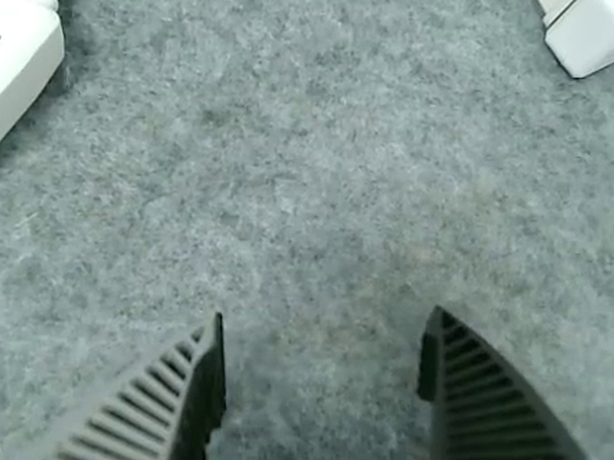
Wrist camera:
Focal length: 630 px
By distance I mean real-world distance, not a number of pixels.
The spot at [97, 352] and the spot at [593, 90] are 164 mm apart.
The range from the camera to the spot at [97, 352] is 139 mm.
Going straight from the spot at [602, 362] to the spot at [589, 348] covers 5 mm.
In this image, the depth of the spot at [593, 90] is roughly 199 mm.
